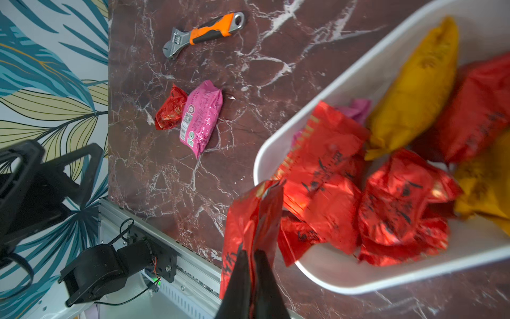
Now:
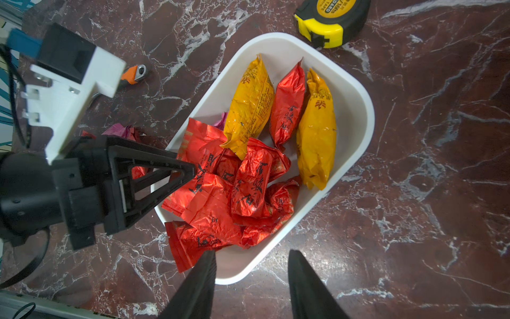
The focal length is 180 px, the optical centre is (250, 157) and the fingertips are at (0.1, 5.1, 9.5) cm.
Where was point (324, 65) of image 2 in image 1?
out of view
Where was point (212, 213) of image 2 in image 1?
[336, 220]
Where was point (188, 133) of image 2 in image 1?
[314, 118]
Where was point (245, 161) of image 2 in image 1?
[382, 172]
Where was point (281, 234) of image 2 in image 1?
[419, 274]
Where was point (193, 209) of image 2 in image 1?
[314, 209]
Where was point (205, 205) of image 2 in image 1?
[327, 209]
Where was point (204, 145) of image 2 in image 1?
[331, 139]
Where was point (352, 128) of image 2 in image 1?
out of view
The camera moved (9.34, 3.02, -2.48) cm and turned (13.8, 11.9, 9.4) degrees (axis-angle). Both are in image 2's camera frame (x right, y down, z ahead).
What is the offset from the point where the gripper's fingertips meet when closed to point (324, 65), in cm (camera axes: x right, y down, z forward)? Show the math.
In image 1: out of view, so can't triangulate
Depth ≈ 17.1 cm
Right of the camera ≈ 7.1 cm
Down from the camera ≈ -8.1 cm
From the fingertips = (right, down, depth) − fingertips = (7.1, -8.1, 17.1) − (0.1, 5.1, 9.5) = (7.0, -13.2, 7.6) cm
Would the fingertips close on that exact spot? no
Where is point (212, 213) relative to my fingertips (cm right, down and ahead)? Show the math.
In image 1: (336, 220)
Lens distortion: small
Corrected for the turn = (336, 220) rotated by (-13.8, -11.9, -9.4) degrees = (313, 253)
Disparity in x = 313 − 212 = 101 px
Pixels from centre = 313 − 250 = 63 px
Depth = (focal length × move right − pixels from centre × move ahead) ÷ disparity = (180 × 9.34 − 63 × (-2.48)) ÷ 101 = (1681.2 − (-156.24)) ÷ 101 = 1837.44 ÷ 101 = 18.2 cm
Right of the camera ≈ -3.8 cm
Down from the camera ≈ 5.3 cm
From the fingertips = (right, down, depth) − fingertips = (-3.8, 5.3, 18.2) − (0.1, 5.1, 9.5) = (-3.9, 0.2, 8.7) cm
Would the fingertips close on that exact spot? no
